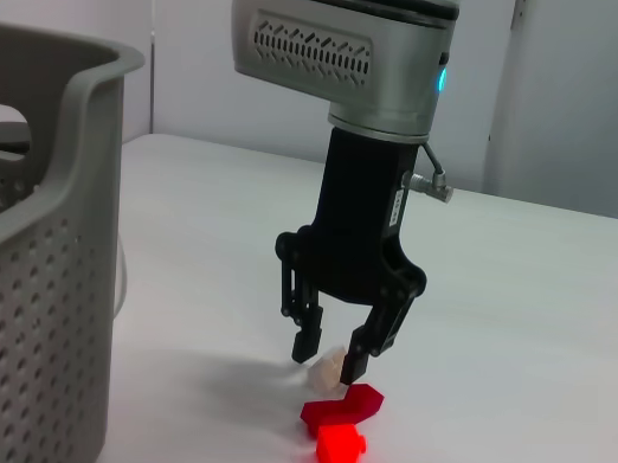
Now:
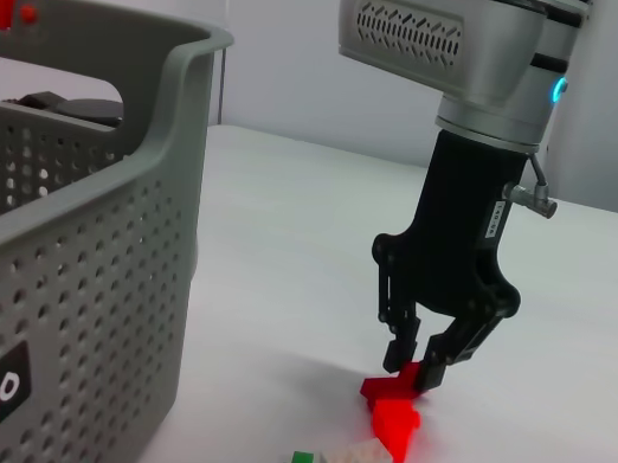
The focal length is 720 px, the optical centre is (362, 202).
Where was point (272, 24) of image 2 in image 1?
[201, 27]
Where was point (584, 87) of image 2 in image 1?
[519, 81]
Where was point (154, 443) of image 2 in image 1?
out of view
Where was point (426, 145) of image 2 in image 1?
hidden
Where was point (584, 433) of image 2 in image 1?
[532, 443]
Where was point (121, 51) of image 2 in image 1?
[23, 74]
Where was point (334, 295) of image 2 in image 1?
[274, 312]
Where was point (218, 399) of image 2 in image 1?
[151, 437]
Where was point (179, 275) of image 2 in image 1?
[98, 314]
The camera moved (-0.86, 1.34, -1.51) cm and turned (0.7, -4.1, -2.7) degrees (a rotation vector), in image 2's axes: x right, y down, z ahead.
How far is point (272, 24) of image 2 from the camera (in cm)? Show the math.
In image 1: (201, 27)
Lens distortion: small
With the camera's turn undone = (201, 27) rotated by (-0.7, 4.1, 2.7) degrees = (263, 32)
Disparity in x = 263 - 272 = -9 px, too small to triangulate
Estimated depth ~ 84.3 cm
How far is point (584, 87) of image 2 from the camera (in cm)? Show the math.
In image 1: (519, 81)
Lens distortion: small
With the camera's turn undone = (519, 81) rotated by (-0.7, 4.1, 2.7) degrees = (579, 97)
Disparity in y = 97 - 87 = 10 px
Pixels from centre = 97 - 202 = -105 px
Depth = (focal length * move down - pixels from centre * move ahead) / disparity = (720 * 1.34 - (-105) * (-1.51)) / 10 = (964.8 - 158.55) / 10 = 806.25 / 10 = 80.6 cm
